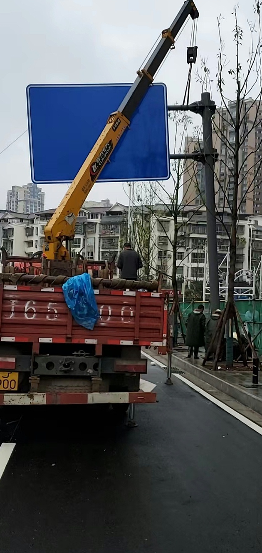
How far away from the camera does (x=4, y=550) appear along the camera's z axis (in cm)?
375

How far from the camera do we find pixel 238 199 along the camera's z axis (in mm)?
14531

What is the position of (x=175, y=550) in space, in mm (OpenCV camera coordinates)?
(299, 1829, 3814)

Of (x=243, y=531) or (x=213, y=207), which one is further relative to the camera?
(x=213, y=207)

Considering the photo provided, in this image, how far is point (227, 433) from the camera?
731cm

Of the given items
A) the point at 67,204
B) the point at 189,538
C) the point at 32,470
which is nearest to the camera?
the point at 189,538

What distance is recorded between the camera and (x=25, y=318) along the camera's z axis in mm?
6324

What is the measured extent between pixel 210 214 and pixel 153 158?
15.2 ft

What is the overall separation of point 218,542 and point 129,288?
11.1 ft

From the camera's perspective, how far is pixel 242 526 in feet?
14.1

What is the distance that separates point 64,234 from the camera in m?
10.0

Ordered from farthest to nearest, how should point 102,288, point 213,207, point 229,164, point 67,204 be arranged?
point 229,164
point 213,207
point 67,204
point 102,288

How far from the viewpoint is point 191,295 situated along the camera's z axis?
2142 inches

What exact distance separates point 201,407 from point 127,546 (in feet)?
17.9

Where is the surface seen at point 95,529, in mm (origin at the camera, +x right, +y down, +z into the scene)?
(-258, 1833, 4138)

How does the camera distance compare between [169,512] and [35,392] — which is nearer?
[169,512]

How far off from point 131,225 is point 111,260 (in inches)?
1019

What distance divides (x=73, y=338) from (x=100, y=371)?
1.67 ft

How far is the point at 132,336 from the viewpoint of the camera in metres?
6.54

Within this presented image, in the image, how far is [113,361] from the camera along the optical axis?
6.64 metres

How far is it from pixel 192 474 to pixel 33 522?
6.05 feet

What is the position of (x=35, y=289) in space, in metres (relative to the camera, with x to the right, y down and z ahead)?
(-1.06, 0.15, 6.36)
